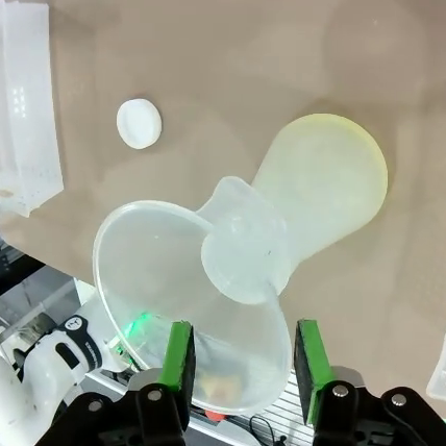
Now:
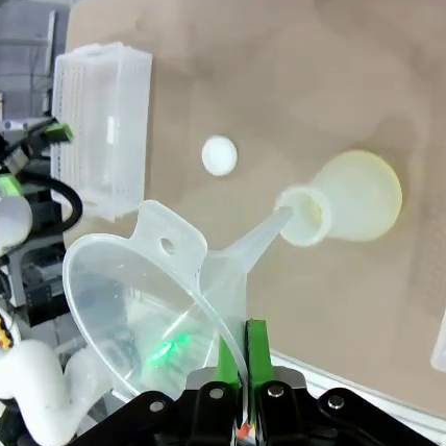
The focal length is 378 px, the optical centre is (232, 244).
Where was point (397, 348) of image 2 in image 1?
[382, 350]
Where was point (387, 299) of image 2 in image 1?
[368, 298]
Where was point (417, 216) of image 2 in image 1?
[408, 199]
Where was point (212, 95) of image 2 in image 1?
[121, 46]
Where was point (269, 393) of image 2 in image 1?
on the gripper
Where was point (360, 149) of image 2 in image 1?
[326, 109]
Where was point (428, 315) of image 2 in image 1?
[420, 316]
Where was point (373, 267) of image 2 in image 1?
[350, 261]
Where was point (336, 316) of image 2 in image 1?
[305, 314]
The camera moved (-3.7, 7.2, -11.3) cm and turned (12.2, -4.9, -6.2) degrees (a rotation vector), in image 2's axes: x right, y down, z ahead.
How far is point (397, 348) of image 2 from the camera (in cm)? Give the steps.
Same point in image 1: (382, 350)
Lens distortion: too large to triangulate
Depth: about 43.3 cm
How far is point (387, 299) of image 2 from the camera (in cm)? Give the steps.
Same point in image 1: (368, 298)
Lens distortion: too large to triangulate
Depth: about 42.9 cm
